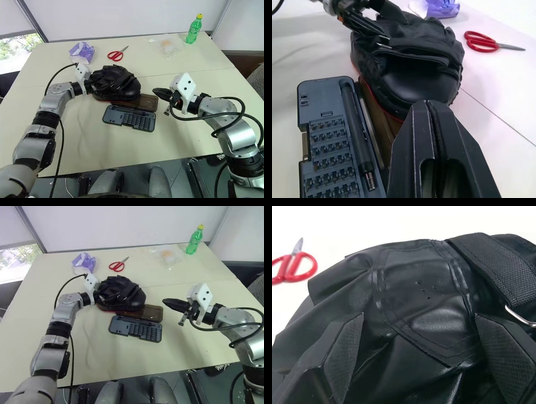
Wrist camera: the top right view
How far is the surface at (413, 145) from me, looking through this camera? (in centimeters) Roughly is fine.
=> The depth is 6 centimeters.
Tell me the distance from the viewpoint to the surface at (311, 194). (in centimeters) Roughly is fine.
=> The camera is 17 centimeters from the surface at (311, 194).
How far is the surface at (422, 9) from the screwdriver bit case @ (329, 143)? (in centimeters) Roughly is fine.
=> Roughly 44 centimeters in a straight line.
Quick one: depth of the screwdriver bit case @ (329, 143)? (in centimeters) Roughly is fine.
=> 21 centimeters from the camera.
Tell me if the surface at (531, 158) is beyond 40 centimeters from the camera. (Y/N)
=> N.
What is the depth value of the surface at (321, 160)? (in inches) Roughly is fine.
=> Maybe 8 inches.
